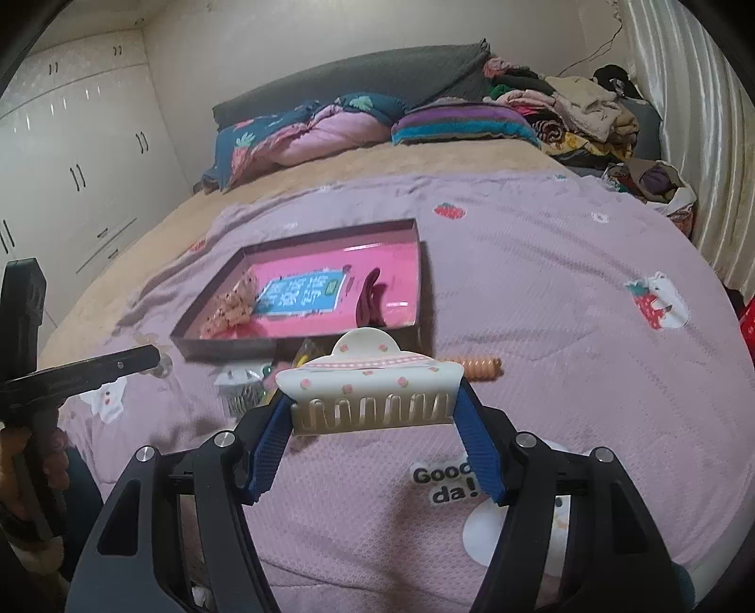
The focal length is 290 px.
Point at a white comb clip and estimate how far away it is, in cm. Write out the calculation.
Position in the image: (371, 384)
Opposite edges: (278, 386), (463, 370)
Apparent size = sqrt((463 - 278)^2 + (386 - 370)^2) = 186 px
Actual size: about 7.2 cm
Depth = focal length * actual size / apparent size = 290 * 7.2 / 186 = 11.2 cm
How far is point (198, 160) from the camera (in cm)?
215.9
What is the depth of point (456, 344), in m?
0.26
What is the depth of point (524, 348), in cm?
23.4
